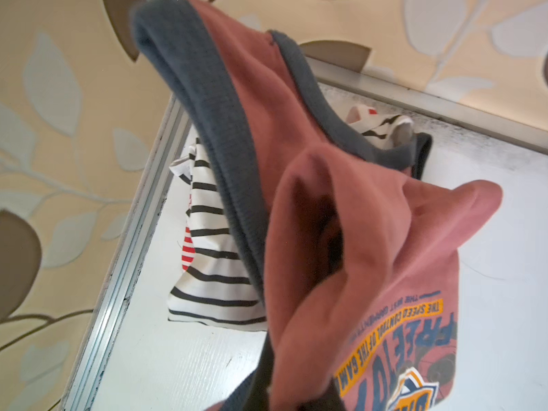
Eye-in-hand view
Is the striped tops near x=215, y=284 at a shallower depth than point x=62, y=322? yes
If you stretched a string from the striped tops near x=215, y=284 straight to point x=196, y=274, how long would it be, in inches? 0.6 inches
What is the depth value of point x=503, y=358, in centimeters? 23.4 centimeters
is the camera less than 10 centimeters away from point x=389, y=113 no
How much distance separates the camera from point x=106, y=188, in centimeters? 30.8 centimeters
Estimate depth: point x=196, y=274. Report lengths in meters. 0.178 meters
